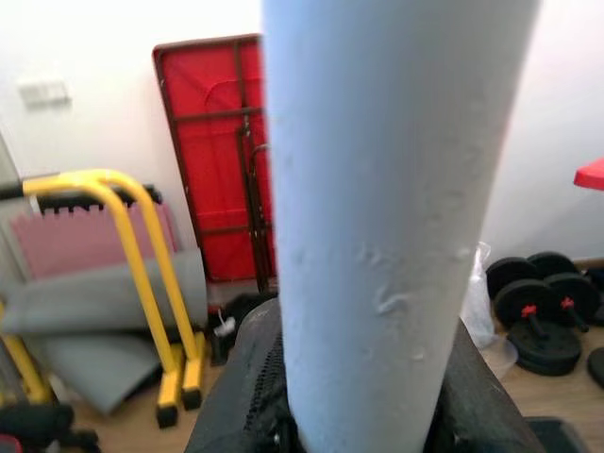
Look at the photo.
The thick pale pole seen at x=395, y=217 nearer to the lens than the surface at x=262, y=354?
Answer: Yes.
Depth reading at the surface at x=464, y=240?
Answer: 0.052 m.
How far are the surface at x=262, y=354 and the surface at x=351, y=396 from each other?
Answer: 0.019 m.
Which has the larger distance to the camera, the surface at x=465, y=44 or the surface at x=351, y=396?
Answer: The surface at x=351, y=396.
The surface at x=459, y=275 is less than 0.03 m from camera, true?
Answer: No.
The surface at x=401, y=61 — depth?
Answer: 0.043 m.
